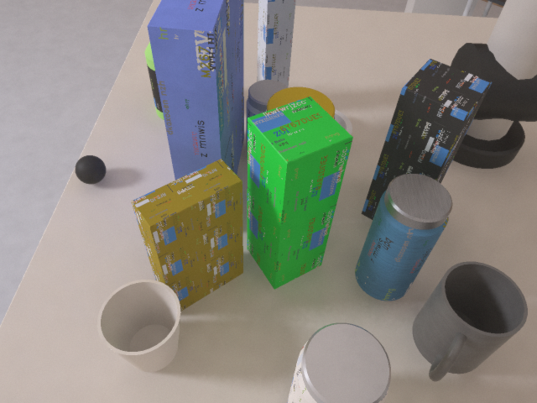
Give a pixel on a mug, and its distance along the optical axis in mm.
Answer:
(477,307), 473 mm

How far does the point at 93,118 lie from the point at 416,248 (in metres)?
1.77

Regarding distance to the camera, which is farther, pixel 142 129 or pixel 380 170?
pixel 142 129

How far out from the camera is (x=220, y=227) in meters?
0.42

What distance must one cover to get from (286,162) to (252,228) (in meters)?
0.16

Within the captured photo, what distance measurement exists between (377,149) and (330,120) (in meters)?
0.31

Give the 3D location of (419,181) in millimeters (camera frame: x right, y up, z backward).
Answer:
(146, 19, -420)

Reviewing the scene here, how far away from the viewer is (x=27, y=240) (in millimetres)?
1464

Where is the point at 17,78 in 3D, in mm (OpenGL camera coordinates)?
(-1188, 581, -2048)

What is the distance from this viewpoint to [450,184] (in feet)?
2.08

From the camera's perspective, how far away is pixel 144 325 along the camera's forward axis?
1.537 feet

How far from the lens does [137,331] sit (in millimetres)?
465

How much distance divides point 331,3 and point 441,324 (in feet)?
8.62

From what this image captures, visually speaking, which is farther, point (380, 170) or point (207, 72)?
point (380, 170)

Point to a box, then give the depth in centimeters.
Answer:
(293, 186), 37.9 centimeters

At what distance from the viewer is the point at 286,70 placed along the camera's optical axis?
651mm

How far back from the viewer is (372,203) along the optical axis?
56.3 centimetres

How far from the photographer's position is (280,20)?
58.9 centimetres

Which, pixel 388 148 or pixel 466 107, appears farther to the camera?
pixel 388 148
